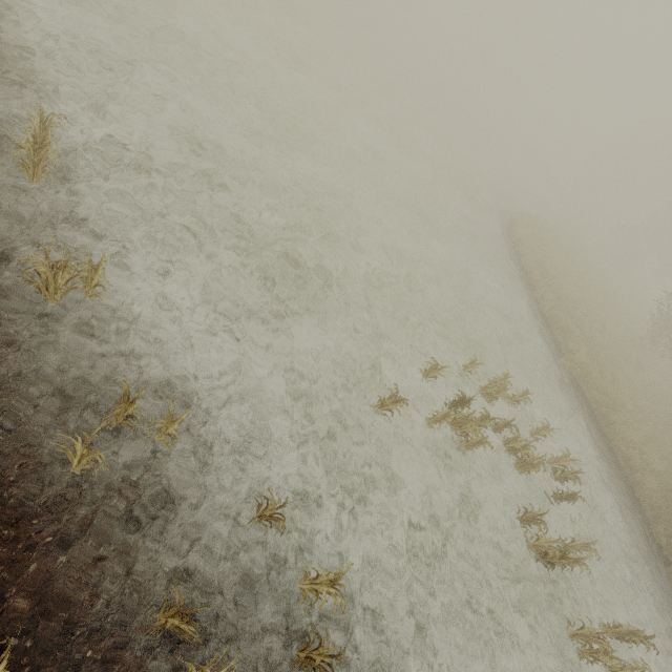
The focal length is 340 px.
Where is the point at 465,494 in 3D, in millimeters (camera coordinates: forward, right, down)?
(6137, 2368, 2886)

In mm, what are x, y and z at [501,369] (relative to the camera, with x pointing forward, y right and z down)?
(9469, 4660, 932)

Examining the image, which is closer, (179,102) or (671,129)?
(179,102)

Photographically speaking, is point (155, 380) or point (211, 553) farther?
point (155, 380)

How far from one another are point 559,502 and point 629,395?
996 cm

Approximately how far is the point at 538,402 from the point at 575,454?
5.44 ft

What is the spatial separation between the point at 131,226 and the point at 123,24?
572 cm

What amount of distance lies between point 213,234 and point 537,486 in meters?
8.54

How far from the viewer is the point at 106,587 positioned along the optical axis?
272 cm

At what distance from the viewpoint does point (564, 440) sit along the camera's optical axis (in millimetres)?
9398

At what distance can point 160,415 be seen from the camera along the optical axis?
3.63 meters

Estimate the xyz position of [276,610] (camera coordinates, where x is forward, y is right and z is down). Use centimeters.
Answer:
(339, -60, 277)

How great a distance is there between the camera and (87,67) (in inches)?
223

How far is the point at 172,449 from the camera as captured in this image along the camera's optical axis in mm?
3537

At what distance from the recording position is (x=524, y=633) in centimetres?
530

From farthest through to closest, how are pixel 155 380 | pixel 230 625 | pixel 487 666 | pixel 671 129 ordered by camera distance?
pixel 671 129 → pixel 487 666 → pixel 155 380 → pixel 230 625

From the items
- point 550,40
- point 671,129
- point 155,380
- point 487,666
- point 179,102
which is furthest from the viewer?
point 550,40

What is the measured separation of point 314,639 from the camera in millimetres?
3174

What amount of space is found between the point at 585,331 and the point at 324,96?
49.3 feet

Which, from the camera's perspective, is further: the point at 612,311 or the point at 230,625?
the point at 612,311

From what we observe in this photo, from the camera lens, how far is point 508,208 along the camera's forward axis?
21141 millimetres
